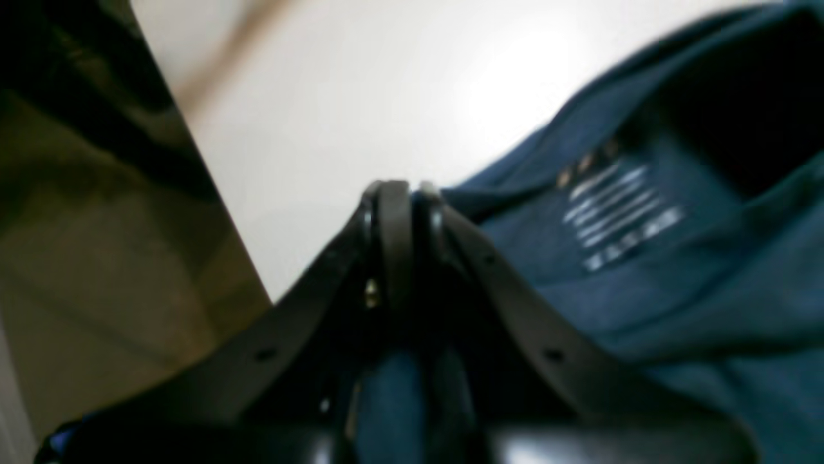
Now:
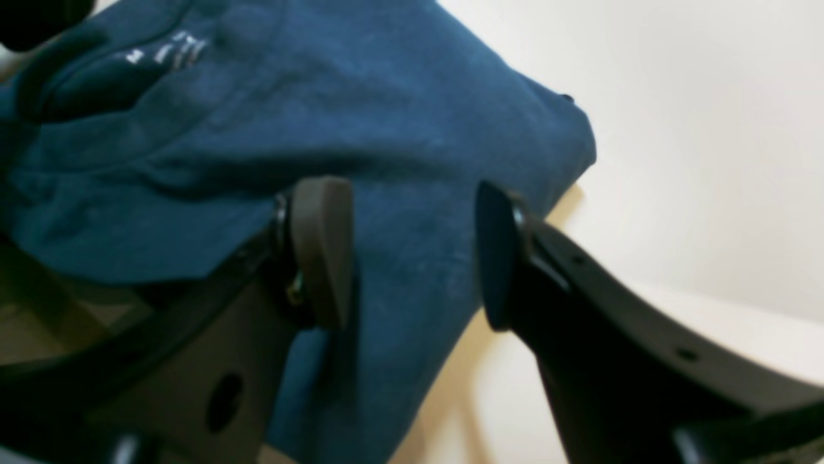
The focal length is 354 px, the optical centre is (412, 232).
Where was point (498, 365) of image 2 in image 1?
out of view
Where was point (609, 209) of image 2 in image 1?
out of view
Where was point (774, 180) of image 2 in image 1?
out of view
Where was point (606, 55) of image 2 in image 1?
out of view
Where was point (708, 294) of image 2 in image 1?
out of view
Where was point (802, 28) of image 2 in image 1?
out of view
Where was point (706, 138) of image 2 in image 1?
out of view
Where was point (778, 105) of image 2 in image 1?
out of view
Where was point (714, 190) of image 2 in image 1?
out of view
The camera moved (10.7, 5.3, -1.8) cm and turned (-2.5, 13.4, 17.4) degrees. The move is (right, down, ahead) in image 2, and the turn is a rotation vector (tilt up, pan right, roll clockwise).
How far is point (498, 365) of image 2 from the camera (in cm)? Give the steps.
In image 1: out of view, so can't triangulate
Estimated depth ≈ 18.3 cm
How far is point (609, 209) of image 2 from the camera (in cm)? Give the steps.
In image 1: out of view, so can't triangulate
Estimated depth ≈ 20.3 cm
